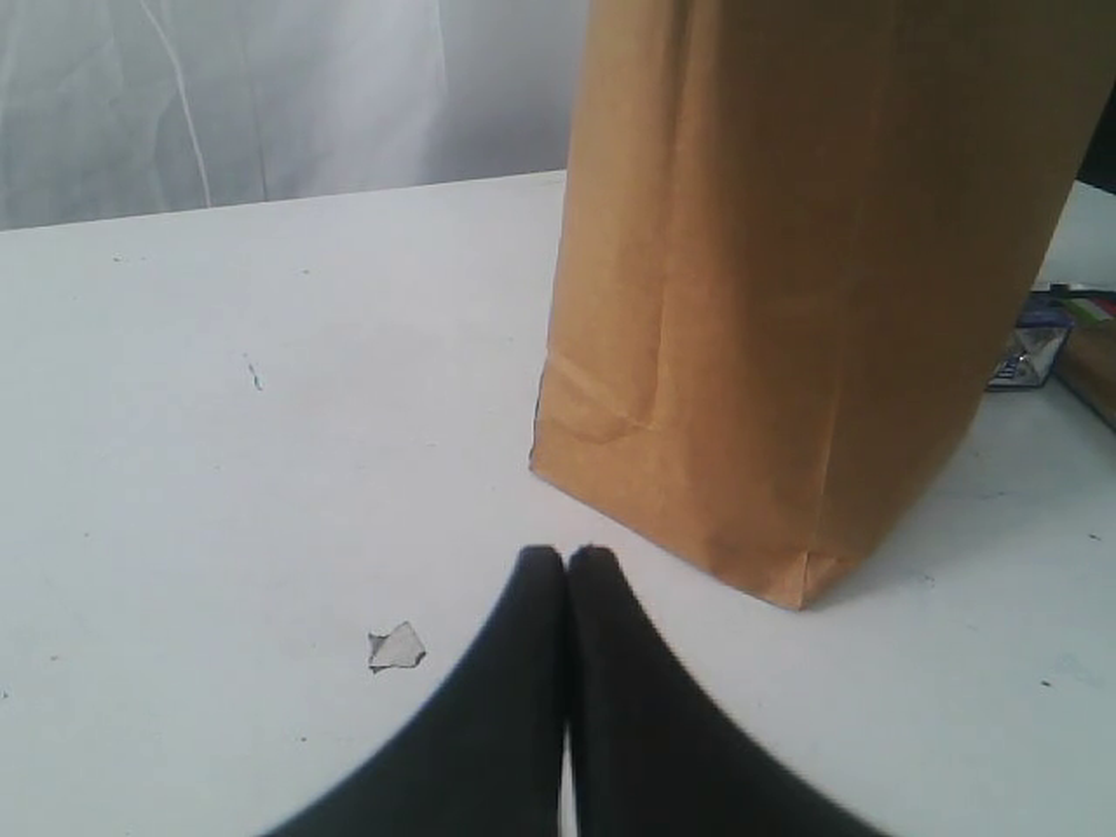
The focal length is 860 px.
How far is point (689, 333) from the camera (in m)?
0.288
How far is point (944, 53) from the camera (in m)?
0.236
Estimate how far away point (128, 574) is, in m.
0.340
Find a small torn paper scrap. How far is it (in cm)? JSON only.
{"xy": [401, 649], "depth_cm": 31.4}
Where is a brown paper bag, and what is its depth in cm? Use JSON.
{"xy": [815, 192], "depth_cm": 25.4}
